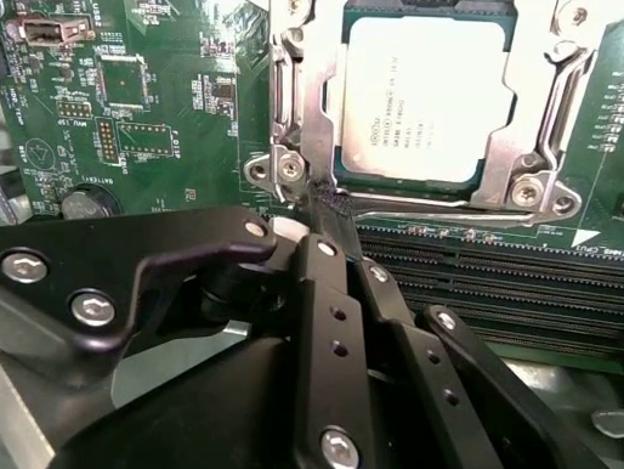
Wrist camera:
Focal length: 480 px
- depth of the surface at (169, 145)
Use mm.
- 161 millimetres.
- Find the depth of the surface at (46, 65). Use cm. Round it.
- 16 centimetres.
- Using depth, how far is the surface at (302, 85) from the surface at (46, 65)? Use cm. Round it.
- 9 centimetres.
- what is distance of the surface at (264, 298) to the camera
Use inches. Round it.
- 5 inches.
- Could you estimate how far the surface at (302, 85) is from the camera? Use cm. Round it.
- 14 centimetres.
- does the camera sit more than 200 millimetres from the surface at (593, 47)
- Nope.
